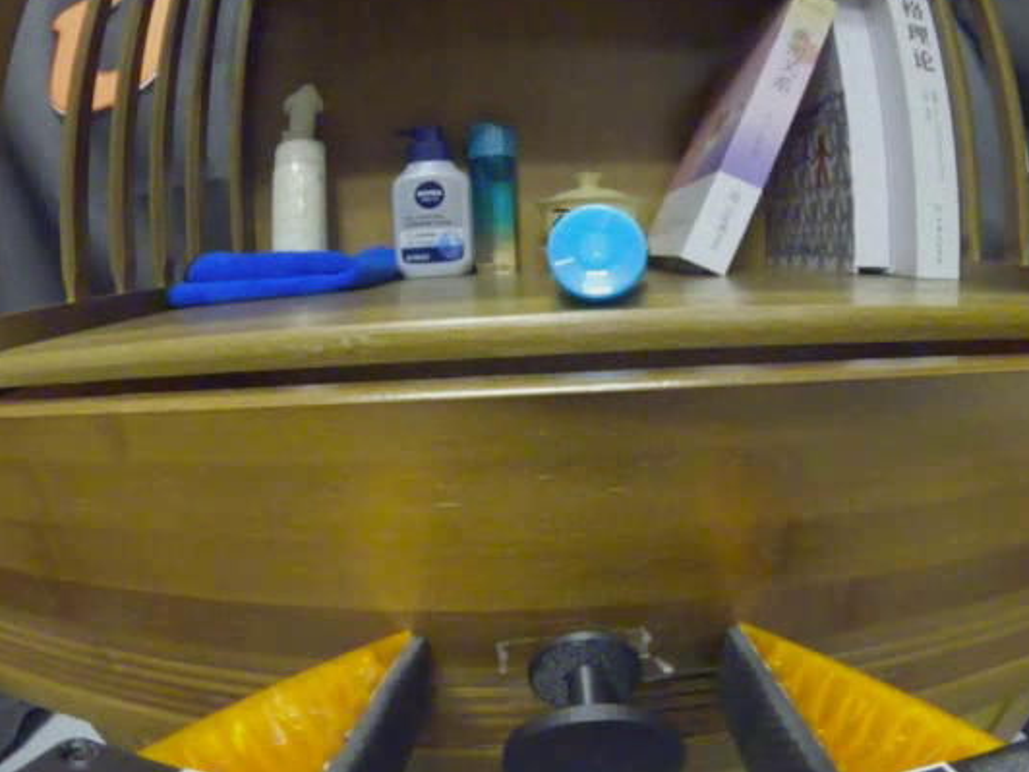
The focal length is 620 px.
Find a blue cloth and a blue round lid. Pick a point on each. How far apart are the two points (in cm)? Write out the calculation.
Blue cloth: at (233, 275), depth ≈ 35.9 cm
Blue round lid: at (594, 240), depth ≈ 18.2 cm
Gap in the image plane ≈ 23.3 cm
Depth gap = 35.9 - 18.2 = 17.7 cm
Straight-line distance = √(gap in the image plane² + depth gap²) = √(23.3² + 17.7²) = 29.3 cm
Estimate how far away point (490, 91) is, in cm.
47.3
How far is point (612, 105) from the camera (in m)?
0.484
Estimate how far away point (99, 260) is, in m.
0.281
